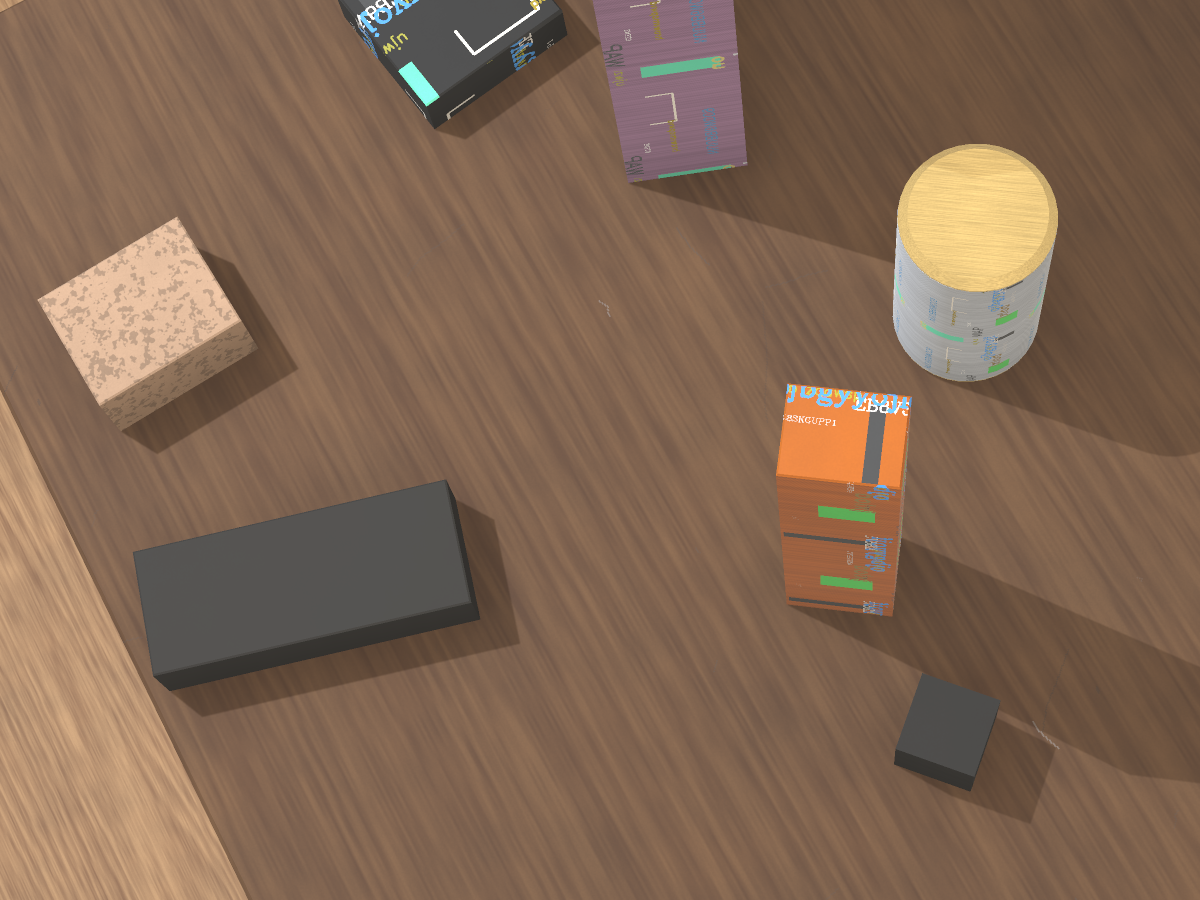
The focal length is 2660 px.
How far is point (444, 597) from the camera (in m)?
1.163
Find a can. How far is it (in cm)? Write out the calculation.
Position in the image: (972, 261)
Opposite edges: (896, 247), (1047, 277)
Apparent span = √((1047 - 896)² + (277 - 247)²) = 154 px
Actual span ≈ 6.5 cm
Distance from the camera = focal length · actual span / apparent span = 2660 · 6.5 / 154 = 112.3 cm
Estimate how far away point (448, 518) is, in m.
1.173
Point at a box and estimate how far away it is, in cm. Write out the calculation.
Position in the image: (305, 586)
Opposite edges: (144, 623), (465, 548)
Apparent span = √((465 - 144)² + (623 - 548)²) = 330 px
Actual span ≈ 14.5 cm
Distance from the camera = focal length · actual span / apparent span = 2660 · 14.5 / 330 = 116.9 cm
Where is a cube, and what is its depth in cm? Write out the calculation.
Position in the image: (946, 732)
Opposite edges: (930, 777), (962, 687)
Apparent span = √((962 - 930)² + (777 - 687)²) = 96 px
Actual span ≈ 4.2 cm
Distance from the camera = focal length · actual span / apparent span = 2660 · 4.2 / 96 = 116.4 cm
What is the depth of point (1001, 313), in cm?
112.2
